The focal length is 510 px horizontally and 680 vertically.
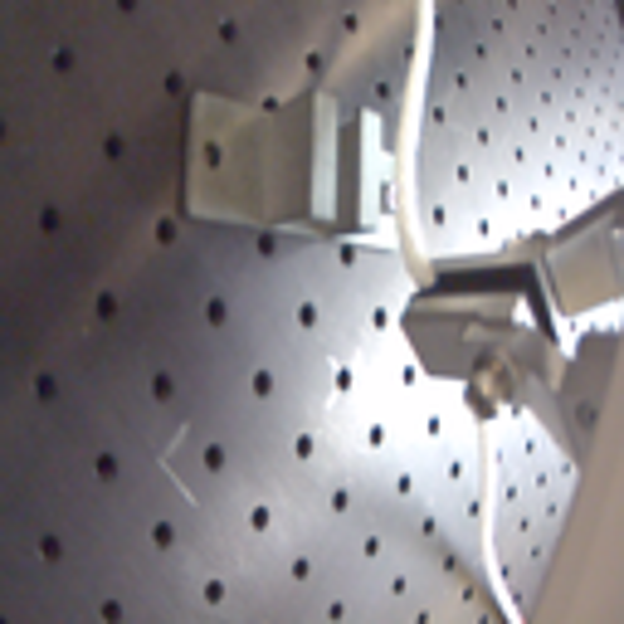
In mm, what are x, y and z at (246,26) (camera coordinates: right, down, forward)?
(-24, -73, 160)

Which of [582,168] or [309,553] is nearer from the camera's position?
[309,553]

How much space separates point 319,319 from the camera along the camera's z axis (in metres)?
0.18

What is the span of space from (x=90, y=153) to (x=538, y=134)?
0.25 m

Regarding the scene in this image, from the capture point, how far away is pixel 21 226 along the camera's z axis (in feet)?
0.40

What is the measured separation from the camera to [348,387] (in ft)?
0.62

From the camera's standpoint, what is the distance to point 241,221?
0.16m

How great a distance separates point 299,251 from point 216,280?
0.03 m

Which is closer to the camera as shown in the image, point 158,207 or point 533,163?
point 158,207

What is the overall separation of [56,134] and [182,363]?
0.206ft

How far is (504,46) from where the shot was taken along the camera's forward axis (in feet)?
0.83

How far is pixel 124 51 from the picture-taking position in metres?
0.14

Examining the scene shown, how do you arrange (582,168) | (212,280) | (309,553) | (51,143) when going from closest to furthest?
(51,143), (212,280), (309,553), (582,168)

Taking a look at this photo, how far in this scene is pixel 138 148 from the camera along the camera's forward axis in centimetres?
14.0

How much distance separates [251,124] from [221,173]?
0.054 feet

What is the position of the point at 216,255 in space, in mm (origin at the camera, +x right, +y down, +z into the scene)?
(-31, -14, 156)

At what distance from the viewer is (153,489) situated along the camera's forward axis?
0.474 feet

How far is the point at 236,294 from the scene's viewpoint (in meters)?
0.16

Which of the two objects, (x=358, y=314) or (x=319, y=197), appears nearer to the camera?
(x=319, y=197)

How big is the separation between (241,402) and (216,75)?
79mm

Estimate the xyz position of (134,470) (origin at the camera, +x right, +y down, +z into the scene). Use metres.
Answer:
(-0.053, 0.034, 0.141)

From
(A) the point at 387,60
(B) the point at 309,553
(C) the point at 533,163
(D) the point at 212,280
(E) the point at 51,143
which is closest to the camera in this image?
(E) the point at 51,143
